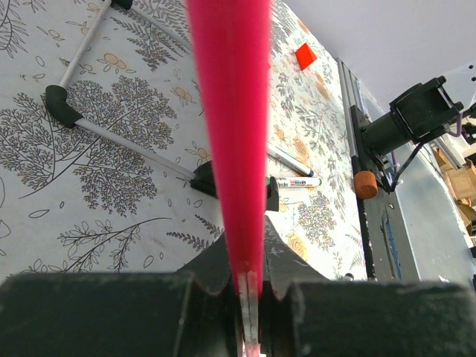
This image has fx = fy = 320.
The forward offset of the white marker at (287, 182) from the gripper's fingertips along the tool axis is 11.4 centimeters.
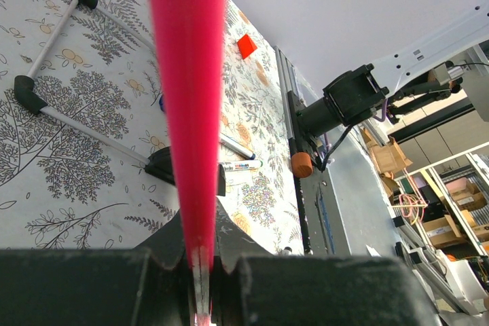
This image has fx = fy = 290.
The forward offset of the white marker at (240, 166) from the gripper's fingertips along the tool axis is 12.4 centimeters.
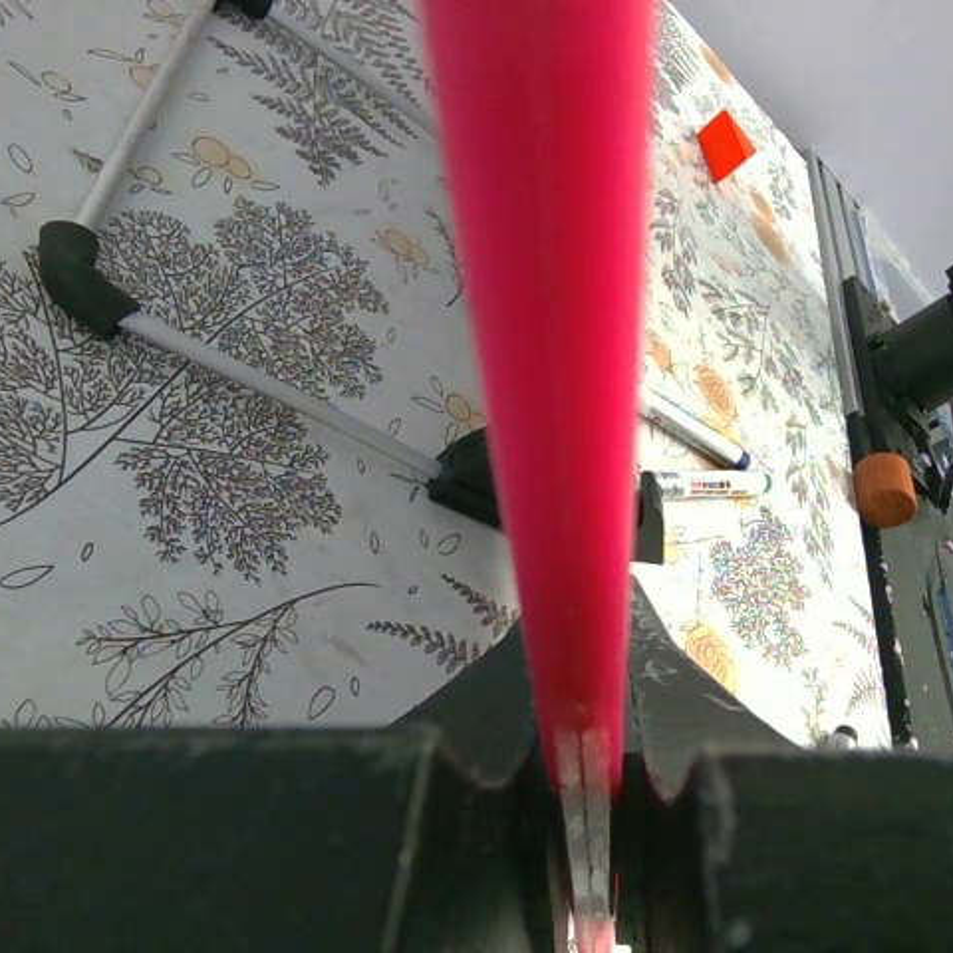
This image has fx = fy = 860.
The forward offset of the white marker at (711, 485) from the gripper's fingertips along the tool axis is 13.4 centimeters.
